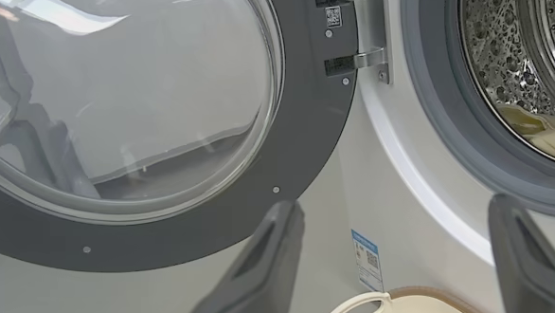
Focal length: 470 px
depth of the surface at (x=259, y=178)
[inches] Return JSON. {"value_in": 21.9}
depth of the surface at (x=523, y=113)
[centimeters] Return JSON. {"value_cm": 57.2}
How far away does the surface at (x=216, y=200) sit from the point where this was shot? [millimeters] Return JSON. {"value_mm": 554}
